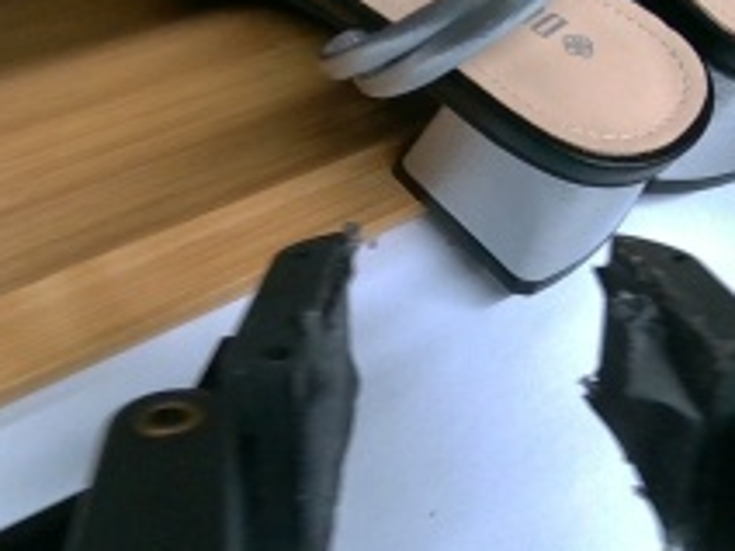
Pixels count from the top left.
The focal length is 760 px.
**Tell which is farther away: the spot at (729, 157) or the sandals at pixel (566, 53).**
spot at (729, 157)

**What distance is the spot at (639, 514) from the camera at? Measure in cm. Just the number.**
18.1

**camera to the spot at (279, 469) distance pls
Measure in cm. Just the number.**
8.1

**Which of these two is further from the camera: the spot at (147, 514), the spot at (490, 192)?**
spot at (490, 192)

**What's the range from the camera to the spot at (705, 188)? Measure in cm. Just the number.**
22.6

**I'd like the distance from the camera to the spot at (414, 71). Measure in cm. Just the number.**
13.5

